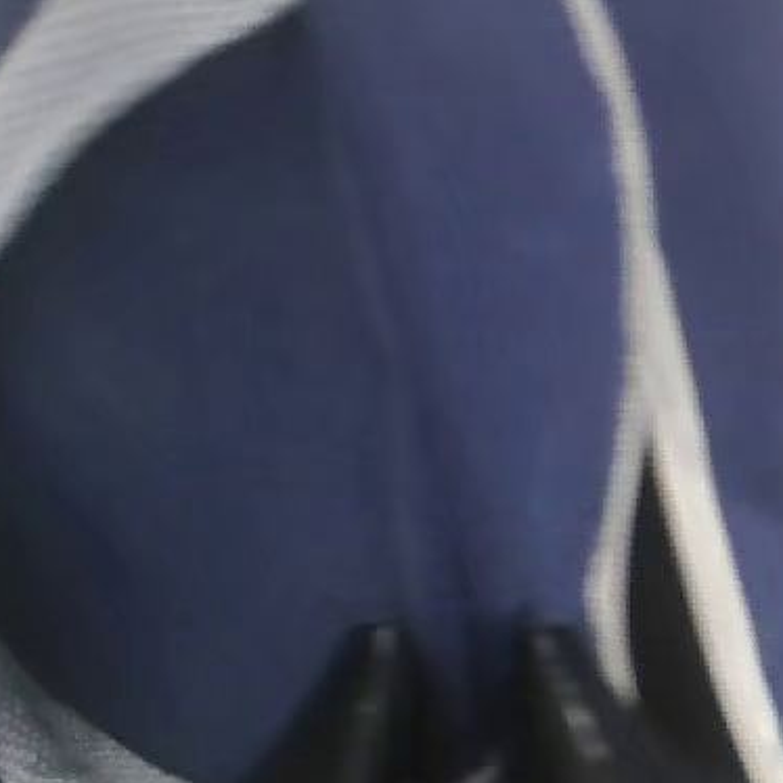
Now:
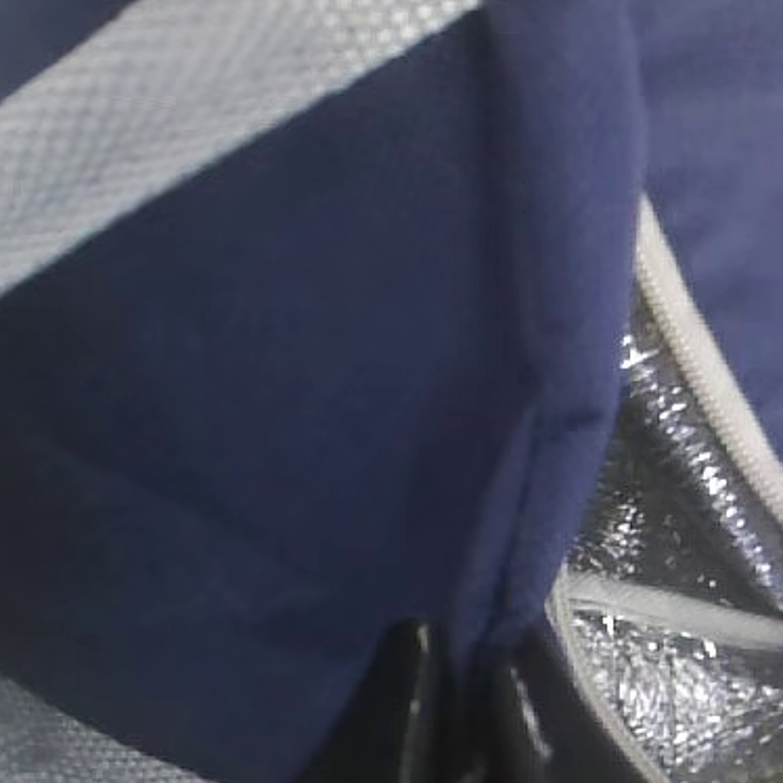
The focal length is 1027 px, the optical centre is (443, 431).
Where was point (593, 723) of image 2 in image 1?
on the gripper
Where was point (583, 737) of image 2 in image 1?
on the gripper
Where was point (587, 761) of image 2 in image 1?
on the gripper
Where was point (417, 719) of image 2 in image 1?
on the gripper
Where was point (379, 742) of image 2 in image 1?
on the gripper
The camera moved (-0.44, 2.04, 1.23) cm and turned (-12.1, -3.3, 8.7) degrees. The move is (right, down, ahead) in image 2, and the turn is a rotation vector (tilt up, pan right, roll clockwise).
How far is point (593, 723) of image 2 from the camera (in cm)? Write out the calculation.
In image 1: it moves with the camera, so can't triangulate
Estimated depth ~ 9.2 cm
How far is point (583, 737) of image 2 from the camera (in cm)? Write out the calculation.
In image 1: it moves with the camera, so can't triangulate
Estimated depth ~ 9.0 cm
